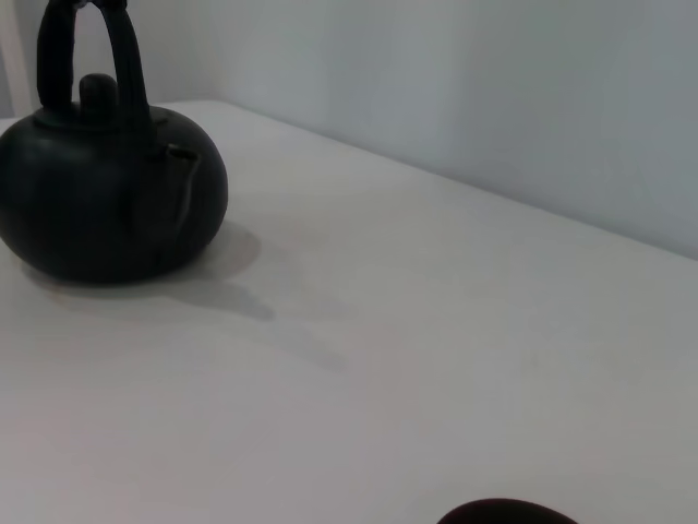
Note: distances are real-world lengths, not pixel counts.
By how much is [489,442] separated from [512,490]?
0.027 metres

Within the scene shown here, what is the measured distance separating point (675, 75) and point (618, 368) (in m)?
0.221

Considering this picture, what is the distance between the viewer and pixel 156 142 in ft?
1.134

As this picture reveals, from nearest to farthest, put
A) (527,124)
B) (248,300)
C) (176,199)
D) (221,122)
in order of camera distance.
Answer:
(176,199), (248,300), (527,124), (221,122)

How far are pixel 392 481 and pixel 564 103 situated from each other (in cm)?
35.0

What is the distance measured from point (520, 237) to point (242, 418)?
269 millimetres

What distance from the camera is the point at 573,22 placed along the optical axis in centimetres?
47.0

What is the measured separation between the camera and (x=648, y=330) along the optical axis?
35.5 cm

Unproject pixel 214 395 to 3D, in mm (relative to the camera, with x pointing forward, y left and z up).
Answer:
(288, 62, -57)

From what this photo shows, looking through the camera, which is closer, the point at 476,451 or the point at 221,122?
the point at 476,451

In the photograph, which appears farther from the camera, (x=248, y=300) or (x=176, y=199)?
(x=248, y=300)

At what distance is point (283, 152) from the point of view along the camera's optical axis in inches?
25.53

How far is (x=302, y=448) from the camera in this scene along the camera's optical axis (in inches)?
10.15

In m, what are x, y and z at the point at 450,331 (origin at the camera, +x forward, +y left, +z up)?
(0.344, -0.049, -0.035)

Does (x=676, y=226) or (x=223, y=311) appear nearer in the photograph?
(x=223, y=311)

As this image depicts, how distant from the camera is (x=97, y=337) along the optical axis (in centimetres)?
32.9

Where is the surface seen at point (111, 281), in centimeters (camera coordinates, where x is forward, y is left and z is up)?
(36.7, 13.5, -1.0)

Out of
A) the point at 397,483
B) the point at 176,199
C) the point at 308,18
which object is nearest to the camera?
the point at 397,483

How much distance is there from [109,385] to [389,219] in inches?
9.98

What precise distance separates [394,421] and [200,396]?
0.085 m

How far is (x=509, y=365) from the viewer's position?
0.317 metres

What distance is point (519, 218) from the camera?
1.658 ft

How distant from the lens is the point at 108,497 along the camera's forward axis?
233 mm
